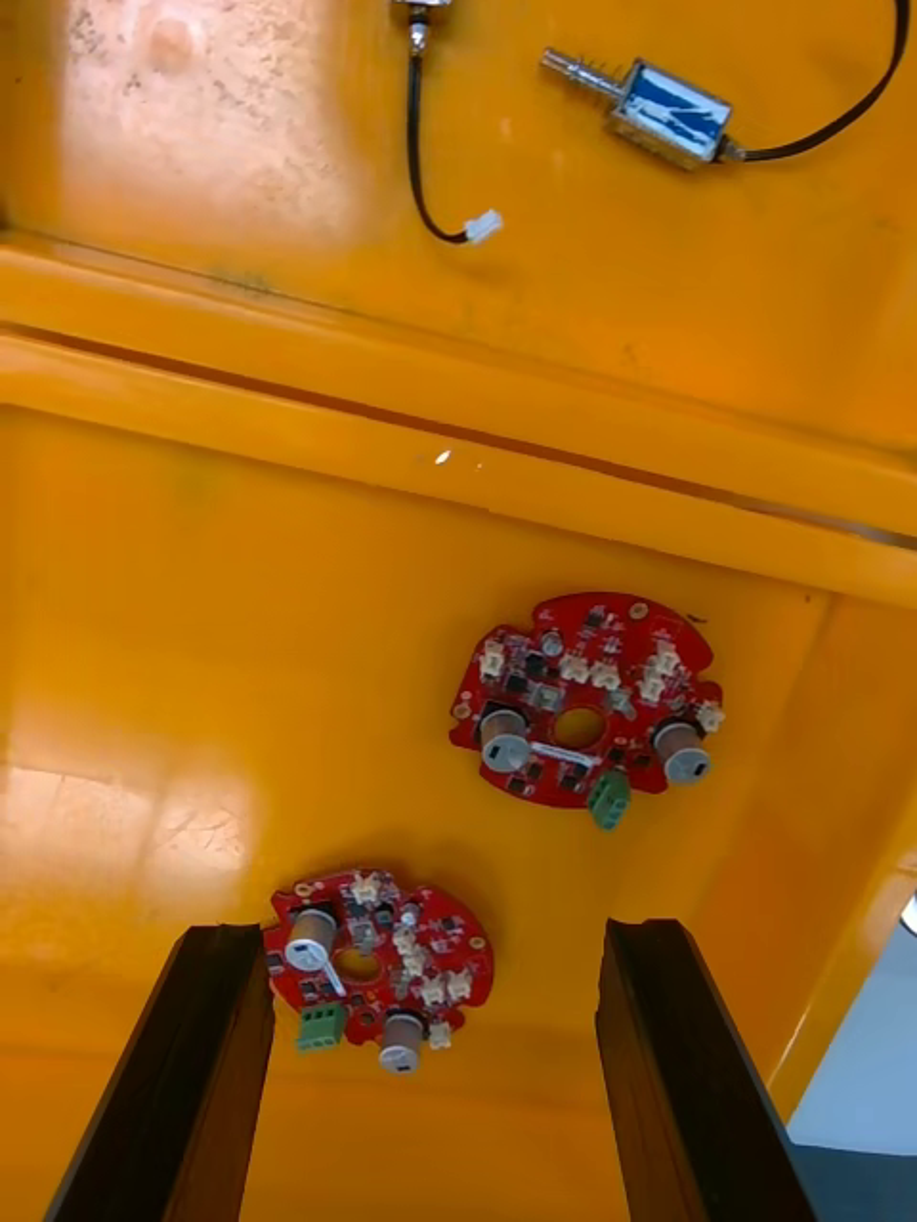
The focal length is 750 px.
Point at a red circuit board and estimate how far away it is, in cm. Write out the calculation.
Location: (533, 669)
Edge pixels: (455, 700), (721, 700)
Apparent size = 721 - 455 = 266 px
True size ≈ 9.4 cm
Depth = focal length * true size / apparent size = 750 * 9.4 / 266 = 26.5 cm
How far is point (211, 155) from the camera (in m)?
0.210
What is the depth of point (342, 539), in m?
0.246
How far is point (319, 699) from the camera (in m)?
0.265
